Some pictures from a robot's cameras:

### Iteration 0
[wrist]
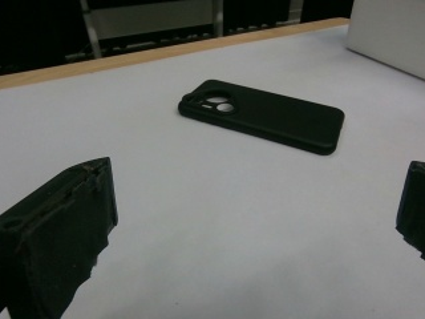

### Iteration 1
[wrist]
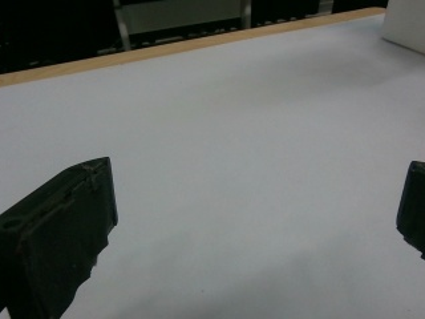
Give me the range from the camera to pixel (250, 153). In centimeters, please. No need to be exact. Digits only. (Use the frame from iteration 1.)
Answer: 24
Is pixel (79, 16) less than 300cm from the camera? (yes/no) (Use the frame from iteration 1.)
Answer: yes
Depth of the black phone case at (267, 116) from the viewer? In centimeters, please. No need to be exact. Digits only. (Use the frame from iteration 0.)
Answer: 29
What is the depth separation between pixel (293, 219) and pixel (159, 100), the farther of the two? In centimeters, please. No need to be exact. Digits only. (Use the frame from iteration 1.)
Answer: 12
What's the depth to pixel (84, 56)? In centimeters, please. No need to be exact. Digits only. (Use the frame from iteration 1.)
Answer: 162
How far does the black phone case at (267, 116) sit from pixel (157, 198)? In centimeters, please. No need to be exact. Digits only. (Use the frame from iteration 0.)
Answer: 14
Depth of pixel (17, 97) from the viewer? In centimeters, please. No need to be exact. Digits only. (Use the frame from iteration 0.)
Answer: 34
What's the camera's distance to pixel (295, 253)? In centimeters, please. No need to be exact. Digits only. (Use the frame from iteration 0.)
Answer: 18
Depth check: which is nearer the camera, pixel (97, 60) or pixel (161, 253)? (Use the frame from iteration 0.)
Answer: pixel (161, 253)
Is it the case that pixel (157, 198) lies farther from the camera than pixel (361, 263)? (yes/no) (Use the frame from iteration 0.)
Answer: yes
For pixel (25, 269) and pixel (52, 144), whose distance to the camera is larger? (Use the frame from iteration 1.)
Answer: pixel (52, 144)
